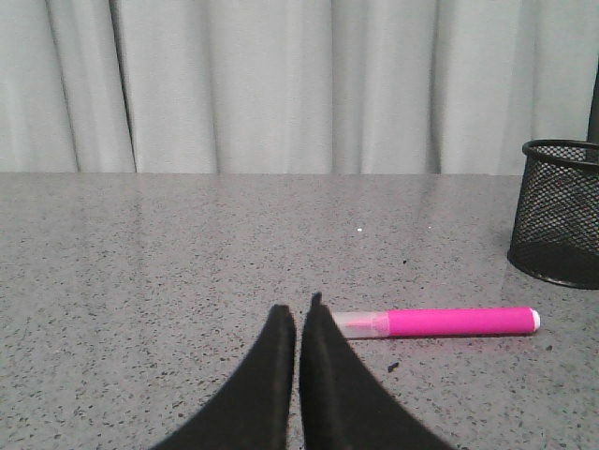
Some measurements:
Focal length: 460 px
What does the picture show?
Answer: A bright pink pen-like stick lies on a speckled grey surface near a black mesh container, with dark gripper fingers in front and a pale curtain behind.
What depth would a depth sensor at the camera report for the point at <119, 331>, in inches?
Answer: 11.3
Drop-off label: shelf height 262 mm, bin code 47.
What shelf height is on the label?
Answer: 262 mm
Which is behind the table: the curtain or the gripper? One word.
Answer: Curtain
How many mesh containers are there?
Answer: There is one mesh container.
